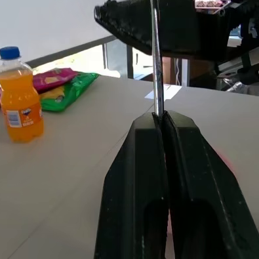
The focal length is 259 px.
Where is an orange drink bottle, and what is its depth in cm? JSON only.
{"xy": [19, 104], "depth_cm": 42.0}
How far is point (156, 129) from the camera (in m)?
0.08
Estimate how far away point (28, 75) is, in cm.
42.1
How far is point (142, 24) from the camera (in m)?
0.11
